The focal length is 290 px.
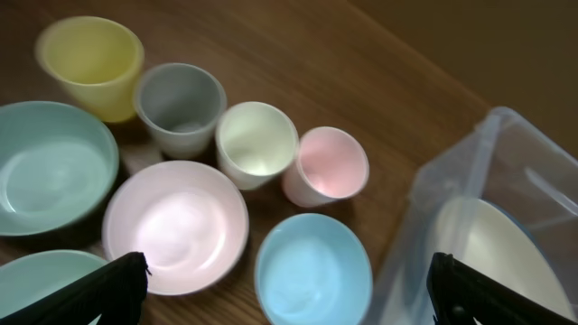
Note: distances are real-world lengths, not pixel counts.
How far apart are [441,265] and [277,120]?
0.23 metres

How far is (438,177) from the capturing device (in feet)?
1.21

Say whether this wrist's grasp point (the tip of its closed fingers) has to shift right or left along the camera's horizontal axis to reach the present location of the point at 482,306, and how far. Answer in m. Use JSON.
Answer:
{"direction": "right", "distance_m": 0.047}

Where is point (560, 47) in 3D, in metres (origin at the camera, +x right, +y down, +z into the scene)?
(0.422, -0.181, 0.454)

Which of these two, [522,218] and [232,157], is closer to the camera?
[232,157]

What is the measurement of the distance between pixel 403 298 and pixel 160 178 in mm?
298

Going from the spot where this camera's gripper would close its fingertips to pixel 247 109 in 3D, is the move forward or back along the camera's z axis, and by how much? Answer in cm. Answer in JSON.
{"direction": "forward", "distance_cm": 19.5}

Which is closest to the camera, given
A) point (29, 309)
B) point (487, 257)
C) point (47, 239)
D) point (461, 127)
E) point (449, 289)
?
point (29, 309)

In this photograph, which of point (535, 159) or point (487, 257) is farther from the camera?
point (487, 257)

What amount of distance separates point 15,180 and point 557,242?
0.65m

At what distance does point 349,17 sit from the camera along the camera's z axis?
0.52 meters

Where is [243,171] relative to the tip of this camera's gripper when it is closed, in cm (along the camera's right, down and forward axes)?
(-4.1, -2.6, 16.5)

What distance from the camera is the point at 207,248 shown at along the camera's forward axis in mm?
299

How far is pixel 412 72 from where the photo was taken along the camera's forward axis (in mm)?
516

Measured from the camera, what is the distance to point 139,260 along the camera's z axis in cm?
9.1

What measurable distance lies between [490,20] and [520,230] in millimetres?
330

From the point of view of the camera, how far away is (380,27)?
0.54 meters

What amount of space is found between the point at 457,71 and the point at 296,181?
1.435 feet

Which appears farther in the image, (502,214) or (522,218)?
(522,218)

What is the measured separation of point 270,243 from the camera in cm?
29.7

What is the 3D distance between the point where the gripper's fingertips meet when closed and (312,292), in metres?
0.25

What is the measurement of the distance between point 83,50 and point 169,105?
0.09 m

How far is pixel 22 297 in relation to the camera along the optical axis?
23.8 cm

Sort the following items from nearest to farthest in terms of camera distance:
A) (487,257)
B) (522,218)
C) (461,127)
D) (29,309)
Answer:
(29,309) → (487,257) → (522,218) → (461,127)

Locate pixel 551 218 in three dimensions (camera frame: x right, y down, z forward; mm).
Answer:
(345, 74, 383)

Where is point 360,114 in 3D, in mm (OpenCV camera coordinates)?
(106, -74, 441)

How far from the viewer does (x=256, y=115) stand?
300 mm
